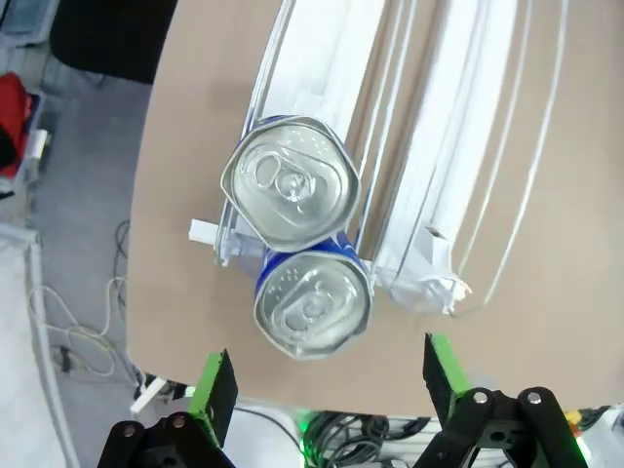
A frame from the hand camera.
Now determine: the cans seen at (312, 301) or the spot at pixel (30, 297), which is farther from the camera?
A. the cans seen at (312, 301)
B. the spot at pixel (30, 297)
B. the spot at pixel (30, 297)

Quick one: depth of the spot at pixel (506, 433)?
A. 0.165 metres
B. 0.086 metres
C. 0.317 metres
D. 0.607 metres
B. 0.086 metres

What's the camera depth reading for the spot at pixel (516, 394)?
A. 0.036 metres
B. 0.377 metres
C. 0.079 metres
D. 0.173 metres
B. 0.377 metres

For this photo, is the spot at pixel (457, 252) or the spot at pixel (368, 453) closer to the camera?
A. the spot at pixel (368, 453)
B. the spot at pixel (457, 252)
B. the spot at pixel (457, 252)

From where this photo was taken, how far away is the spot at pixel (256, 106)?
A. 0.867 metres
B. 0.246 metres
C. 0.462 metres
B. 0.246 metres

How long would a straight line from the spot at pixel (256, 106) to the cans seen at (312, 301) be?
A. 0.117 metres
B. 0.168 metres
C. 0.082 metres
B. 0.168 metres

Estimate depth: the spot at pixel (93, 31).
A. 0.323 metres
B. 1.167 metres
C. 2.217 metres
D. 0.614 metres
D. 0.614 metres

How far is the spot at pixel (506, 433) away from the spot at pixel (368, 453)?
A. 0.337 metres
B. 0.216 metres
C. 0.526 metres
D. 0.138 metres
C. 0.526 metres

